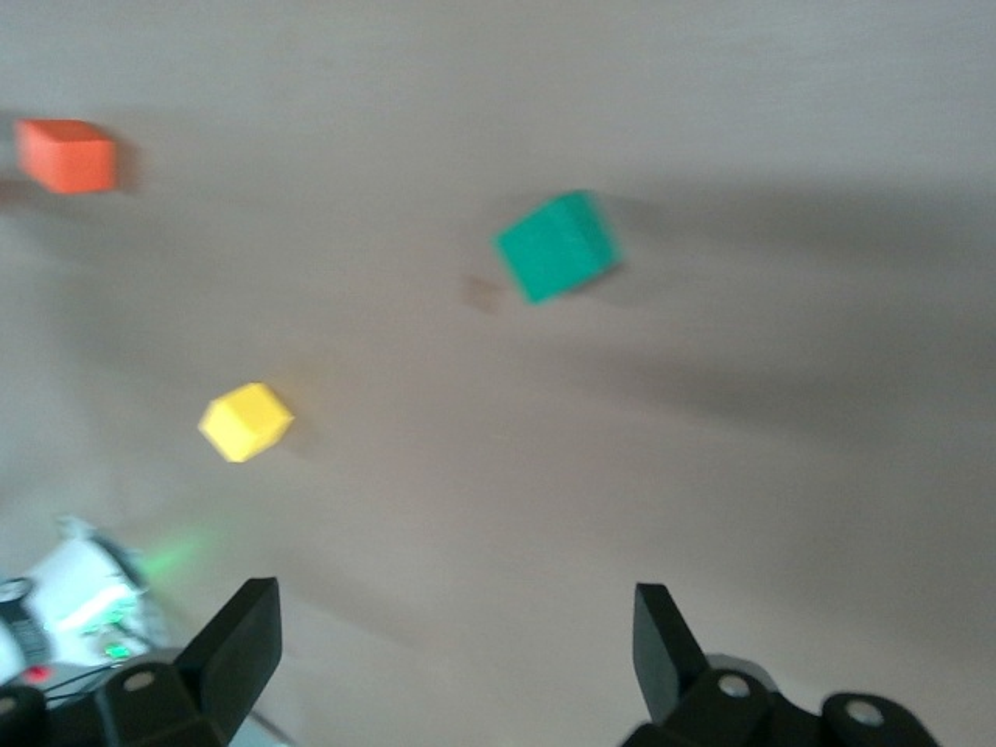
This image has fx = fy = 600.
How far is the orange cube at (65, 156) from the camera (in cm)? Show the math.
Real size ≈ 6.9 cm
Endpoints: (65, 120), (65, 192)
Size in the image = 192 - 120 = 72 px
Depth = focal length · real size / size in the image = 600 · 6.9 / 72 = 57.5 cm
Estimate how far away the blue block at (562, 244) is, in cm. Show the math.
Real size ≈ 6.4 cm
Endpoints: (511, 270), (604, 223)
Size in the image = √((604 - 511)² + (270 - 223)²) = 104 px
Depth = focal length · real size / size in the image = 600 · 6.4 / 104 = 36.9 cm
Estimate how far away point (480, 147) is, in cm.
39.7
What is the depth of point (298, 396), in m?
0.58
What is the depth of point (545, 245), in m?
0.35
